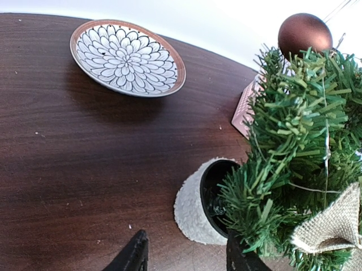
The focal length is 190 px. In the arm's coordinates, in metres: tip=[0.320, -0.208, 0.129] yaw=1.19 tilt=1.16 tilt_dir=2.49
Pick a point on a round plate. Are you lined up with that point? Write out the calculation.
Round plate: at (127, 57)
Going straight down, the gripper lands at: (128, 248)
Gap right in the image ≈ -0.068 m
Gap up in the image ≈ 0.292 m
Image right, in the arm's axes = (cos(yaw), sin(yaw)) = (cos(1.19), sin(1.19)) = (0.372, 0.928)
Image up, in the arm's axes = (-sin(yaw), cos(yaw)) = (-0.928, 0.372)
Move = gap right × image right + gap up × image up = -0.068 × (0.372, 0.928) + 0.292 × (-0.928, 0.372) = (-0.296, 0.046) m
New position = tip + move = (0.320, -0.208) + (-0.296, 0.046) = (0.024, -0.162) m
Length of the move = √((-0.296)² + 0.046²) = 0.300 m
Lined up (within 0.02 m)? 0.300 ≥ 0.02, so no
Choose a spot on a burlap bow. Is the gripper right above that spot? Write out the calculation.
Burlap bow: at (333, 225)
Going straight down, the gripper lands at: (128, 248)
Gap right in the image ≈ 0.036 m
Gap up in the image ≈ -0.006 m (measured parallel to the ground, though from here the point appears above the landing spot)
Image right, in the arm's axes = (cos(yaw), sin(yaw)) = (cos(1.19), sin(1.19)) = (0.372, 0.928)
Image up, in the arm's axes = (-sin(yaw), cos(yaw)) = (-0.928, 0.372)
Move = gap right × image right + gap up × image up = 0.036 × (0.372, 0.928) + (-0.006) × (-0.928, 0.372) = (0.019, 0.031) m
New position = tip + move = (0.320, -0.208) + (0.019, 0.031) = (0.339, -0.177) m
Length of the move = √(0.019² + 0.031²) = 0.036 m
Lined up (within 0.02 m)? 0.036 ≥ 0.02, so no
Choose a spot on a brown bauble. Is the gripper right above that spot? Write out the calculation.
Brown bauble: at (304, 34)
Going straight down, the gripper lands at: (128, 248)
Gap right in the image ≈ 0.037 m
Gap up in the image ≈ 0.116 m
Image right, in the arm's axes = (cos(yaw), sin(yaw)) = (cos(1.19), sin(1.19)) = (0.372, 0.928)
Image up, in the arm's axes = (-sin(yaw), cos(yaw)) = (-0.928, 0.372)
Move = gap right × image right + gap up × image up = 0.037 × (0.372, 0.928) + 0.116 × (-0.928, 0.372) = (-0.094, 0.077) m
New position = tip + move = (0.320, -0.208) + (-0.094, 0.077) = (0.226, -0.131) m
Length of the move = √((-0.094)² + 0.077²) = 0.122 m
Lined up (within 0.02 m)? 0.122 ≥ 0.02, so no
